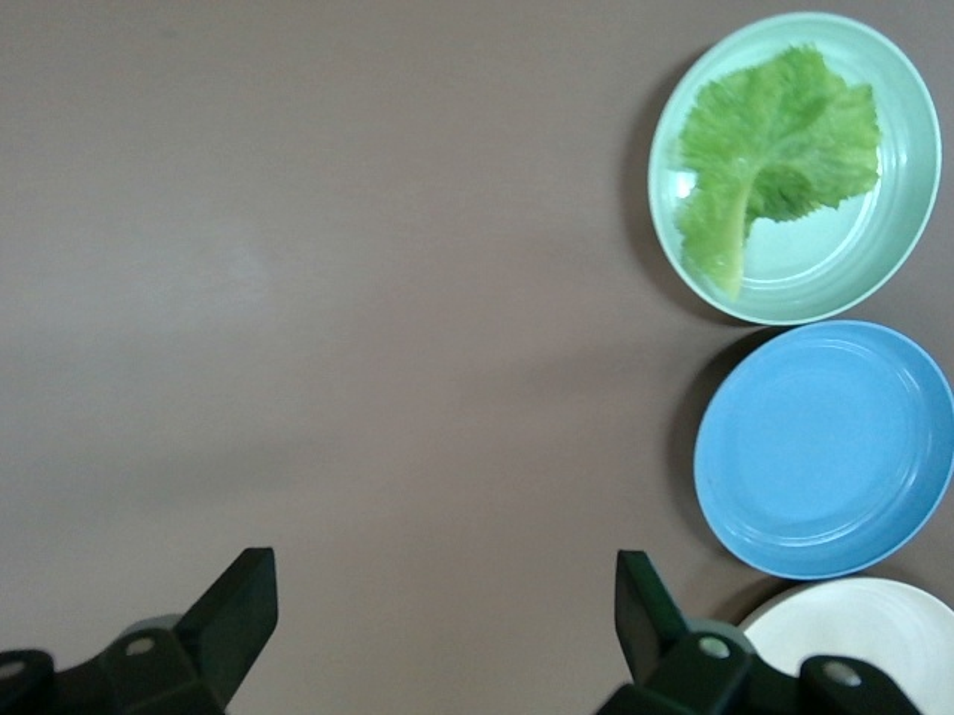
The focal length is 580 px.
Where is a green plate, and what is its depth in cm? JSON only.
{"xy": [813, 267], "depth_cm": 40.8}
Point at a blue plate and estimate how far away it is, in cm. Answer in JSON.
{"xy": [826, 440], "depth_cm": 43.2}
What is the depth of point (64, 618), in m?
0.437
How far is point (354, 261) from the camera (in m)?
0.399
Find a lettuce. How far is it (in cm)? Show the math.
Position in the image: (780, 140)
Edge pixels: (677, 225), (851, 86)
Span in the image = sqrt((851 - 677)**2 + (225 - 86)**2) = 223 px
Real span ~ 14.1 cm
Depth = focal length * real span / span in the image = 580 * 14.1 / 223 = 36.7 cm
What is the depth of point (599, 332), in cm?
41.9
